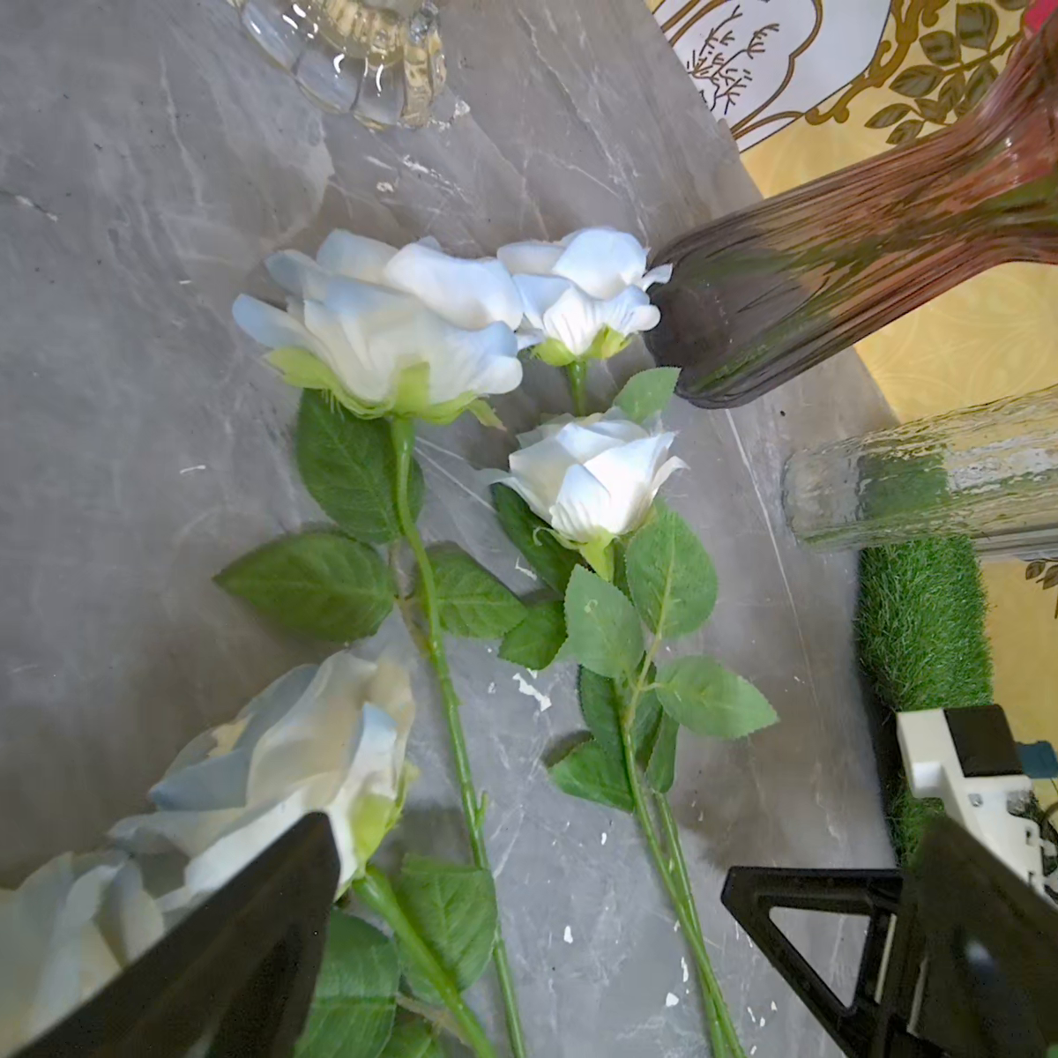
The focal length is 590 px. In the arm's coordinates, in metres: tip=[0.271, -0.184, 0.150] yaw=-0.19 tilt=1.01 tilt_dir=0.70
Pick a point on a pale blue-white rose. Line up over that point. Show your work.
Pale blue-white rose: at (586, 277)
Going straight down, the gripper lands at: (378, 781)
Offset right in the image ≈ 0.064 m
Offset up in the image ≈ 0.168 m
Image right, in the arm's axes = (cos(yaw), sin(yaw)) = (cos(-0.19), sin(-0.19)) = (0.982, -0.189)
Image up, in the arm's axes = (-sin(yaw), cos(yaw)) = (0.189, 0.982)
Move = offset right * image right + offset up * image up = 0.064 * (0.982, -0.189) + 0.168 * (0.189, 0.982) = (0.095, 0.153) m
Goal = tip + move = (0.271, -0.184) + (0.095, 0.153) = (0.366, -0.031) m
Length of the move = sqrt(0.095^2 + 0.153^2) = 0.180 m
Lined up already (within 0.02 m)? 0.180 >= 0.02, so no
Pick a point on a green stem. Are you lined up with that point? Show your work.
Green stem: at (398, 424)
Going straight down, the gripper lands at: (378, 781)
Offset right in the image ≈ 0.011 m
Offset up in the image ≈ 0.106 m
Image right, in the arm's axes = (cos(yaw), sin(yaw)) = (cos(-0.19), sin(-0.19)) = (0.982, -0.189)
Image up, in the arm's axes = (-sin(yaw), cos(yaw)) = (0.189, 0.982)
Move = offset right * image right + offset up * image up = 0.011 * (0.982, -0.189) + 0.106 * (0.189, 0.982) = (0.031, 0.102) m
Goal = tip + move = (0.271, -0.184) + (0.031, 0.102) = (0.302, -0.082) m
Length of the move = sqrt(0.031^2 + 0.102^2) = 0.107 m
Lined up (within 0.02 m)? 0.107 >= 0.02, so no
